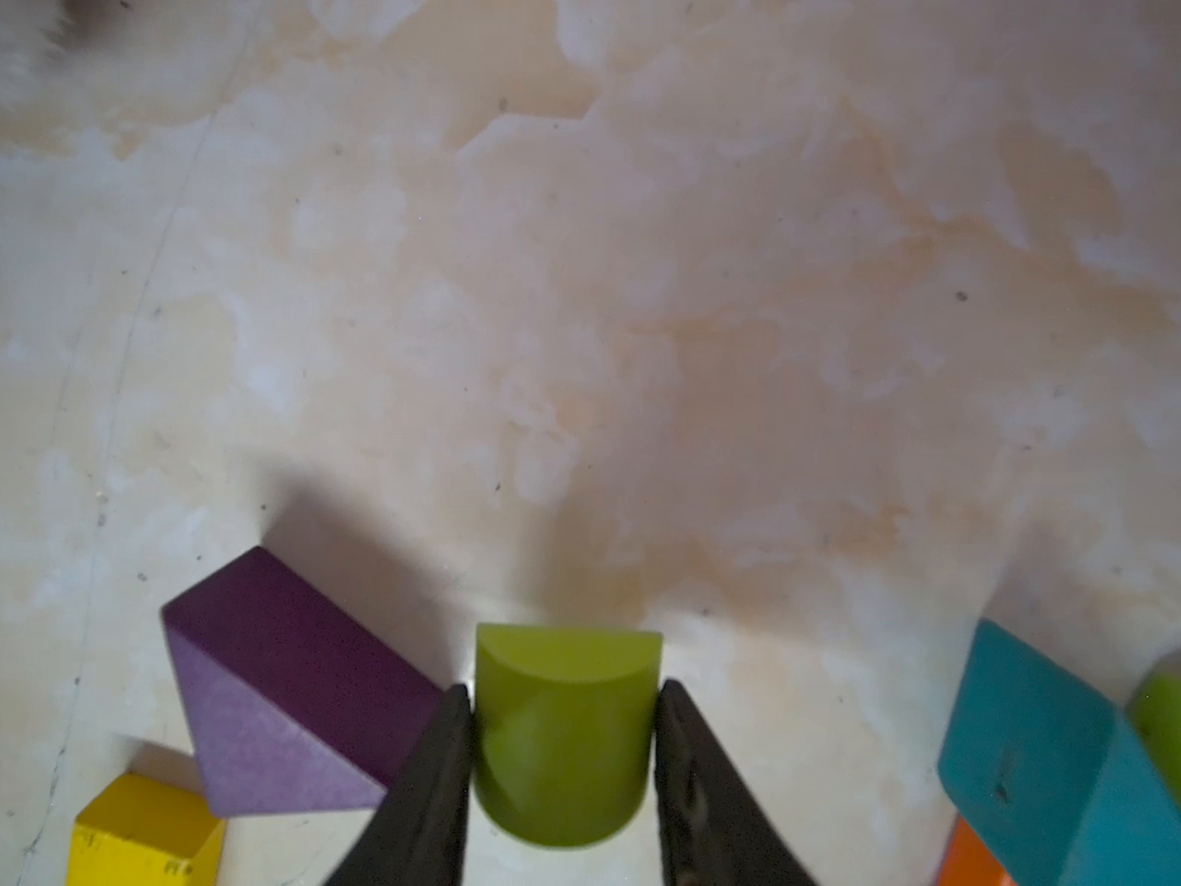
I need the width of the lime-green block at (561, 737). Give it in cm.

3.1 cm.

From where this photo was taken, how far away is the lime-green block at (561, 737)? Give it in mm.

86 mm.

